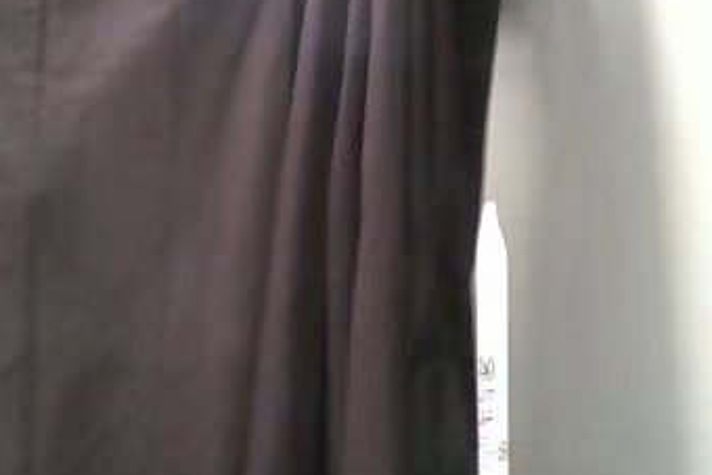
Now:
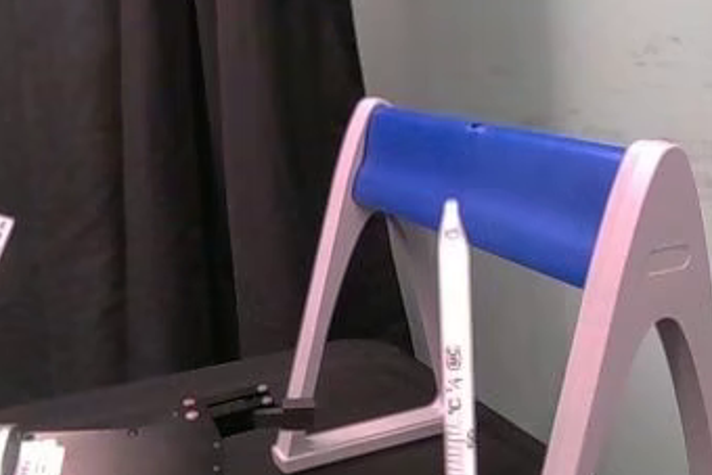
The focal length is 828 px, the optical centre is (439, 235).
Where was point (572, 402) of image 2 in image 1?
out of view
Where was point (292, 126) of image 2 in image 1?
out of view
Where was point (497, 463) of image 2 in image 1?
out of view
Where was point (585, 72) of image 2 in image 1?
out of view
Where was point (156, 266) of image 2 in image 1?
out of view
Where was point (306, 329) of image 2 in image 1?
out of view
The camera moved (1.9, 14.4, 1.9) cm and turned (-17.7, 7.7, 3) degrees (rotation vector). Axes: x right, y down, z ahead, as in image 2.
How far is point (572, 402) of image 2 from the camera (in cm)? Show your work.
Same point in image 1: out of view, so can't triangulate
Estimated depth: about 37.2 cm
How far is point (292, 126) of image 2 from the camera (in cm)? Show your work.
Same point in image 1: out of view, so can't triangulate
Estimated depth: about 100.3 cm
